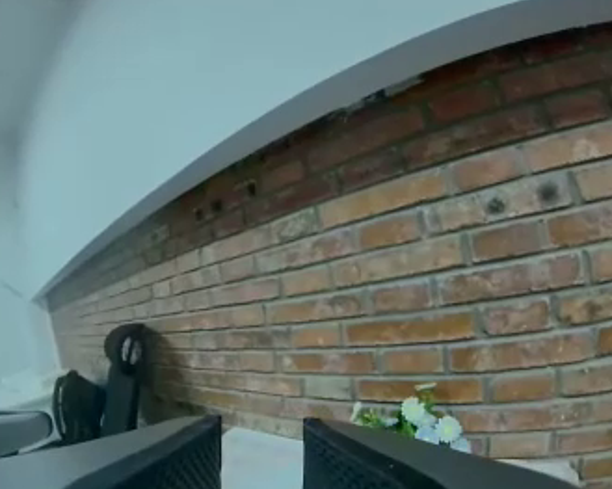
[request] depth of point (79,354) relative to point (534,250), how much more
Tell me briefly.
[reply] Close to 101.2 cm.
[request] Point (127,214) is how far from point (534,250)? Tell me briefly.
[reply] That's roughly 91.0 cm.
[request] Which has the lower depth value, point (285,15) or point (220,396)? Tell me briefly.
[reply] Point (285,15) is the nearer one.
